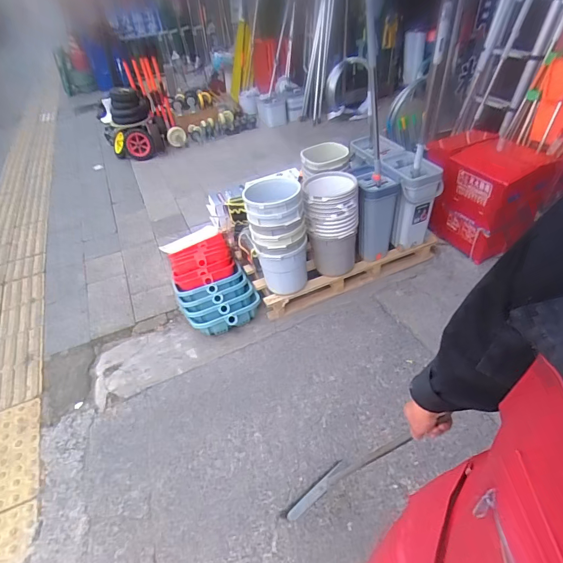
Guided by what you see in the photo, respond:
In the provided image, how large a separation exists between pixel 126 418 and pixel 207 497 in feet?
1.56

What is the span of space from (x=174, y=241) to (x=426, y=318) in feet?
4.95

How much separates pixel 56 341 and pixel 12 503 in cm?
69.8

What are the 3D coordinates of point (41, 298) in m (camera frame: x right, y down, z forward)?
(-1.284, 0.092, 2.009)

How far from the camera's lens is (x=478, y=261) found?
75.24 inches

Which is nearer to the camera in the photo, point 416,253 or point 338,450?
point 338,450

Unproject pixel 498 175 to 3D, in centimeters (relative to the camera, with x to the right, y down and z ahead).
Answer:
(120.3, -59.0, 208.1)

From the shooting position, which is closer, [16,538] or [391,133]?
[16,538]

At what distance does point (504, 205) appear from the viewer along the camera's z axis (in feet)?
5.57

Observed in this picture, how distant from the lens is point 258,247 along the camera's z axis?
1.65 m

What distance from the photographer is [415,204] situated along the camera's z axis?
1.75 m

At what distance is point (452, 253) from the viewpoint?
1.98 meters

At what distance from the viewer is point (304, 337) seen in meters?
1.72

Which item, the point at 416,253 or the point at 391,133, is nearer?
the point at 416,253

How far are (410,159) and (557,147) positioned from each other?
2.373 feet

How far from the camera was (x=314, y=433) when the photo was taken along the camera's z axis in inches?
55.31

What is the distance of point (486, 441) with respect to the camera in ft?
4.22

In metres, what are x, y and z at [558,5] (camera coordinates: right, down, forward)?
(1.416, -1.411, 1.915)

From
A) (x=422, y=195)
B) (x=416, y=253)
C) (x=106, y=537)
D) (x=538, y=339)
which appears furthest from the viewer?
(x=416, y=253)

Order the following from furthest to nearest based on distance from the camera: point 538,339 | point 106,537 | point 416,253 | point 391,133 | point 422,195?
point 391,133, point 416,253, point 422,195, point 106,537, point 538,339

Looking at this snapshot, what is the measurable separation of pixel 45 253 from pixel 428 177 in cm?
220.5

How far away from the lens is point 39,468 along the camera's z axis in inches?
56.98

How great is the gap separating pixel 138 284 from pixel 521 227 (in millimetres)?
2003
